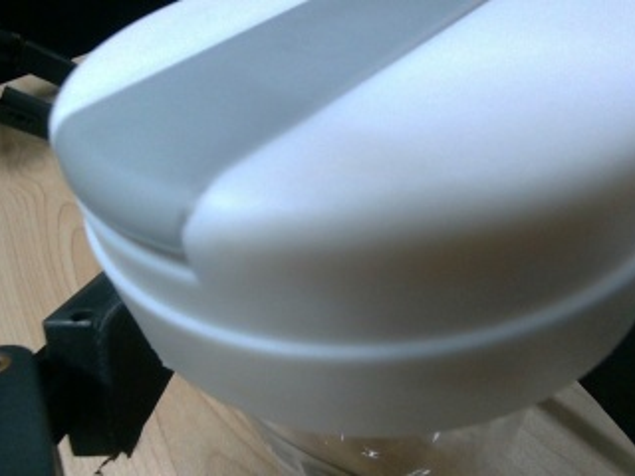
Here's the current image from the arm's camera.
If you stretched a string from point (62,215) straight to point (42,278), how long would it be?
~5 cm
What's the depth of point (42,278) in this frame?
~20 cm
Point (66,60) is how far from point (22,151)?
~11 cm
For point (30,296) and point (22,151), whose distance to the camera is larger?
point (22,151)
